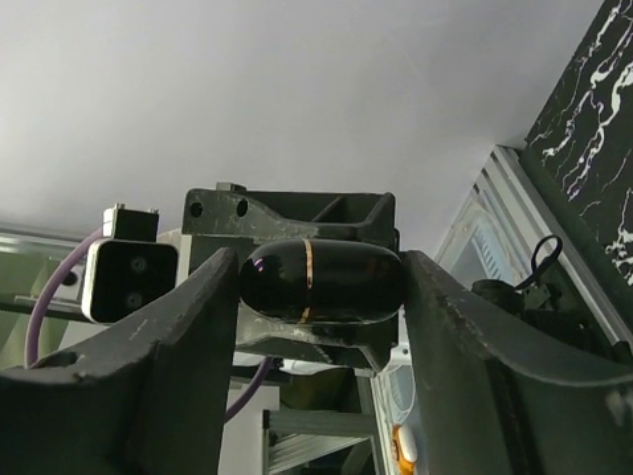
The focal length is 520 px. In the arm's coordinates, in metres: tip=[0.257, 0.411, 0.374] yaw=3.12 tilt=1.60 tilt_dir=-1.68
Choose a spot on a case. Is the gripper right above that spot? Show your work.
Case: pixel (321, 279)
Spot straight below the gripper: right of the image
Offset right in the image ≈ 0.011 m (measured parallel to the ground, though from here the point appears left of the landing spot)
Offset up in the image ≈ -0.018 m
Image right, in the arm's axes = (cos(yaw), sin(yaw)) = (cos(3.12), sin(3.12)) = (-1.000, 0.022)
Image up, in the arm's axes = (-sin(yaw), cos(yaw)) = (-0.022, -1.000)
Move = offset right · image right + offset up · image up = 0.011 · (-1.000, 0.022) + (-0.018) · (-0.022, -1.000) = (-0.011, 0.018) m
Goal = tip + move = (0.257, 0.411) + (-0.011, 0.018) = (0.246, 0.429) m
Length of the move = √((-0.011)² + 0.018²) = 0.021 m
Lined up (within 0.02 m)? 0.021 ≥ 0.02, so no
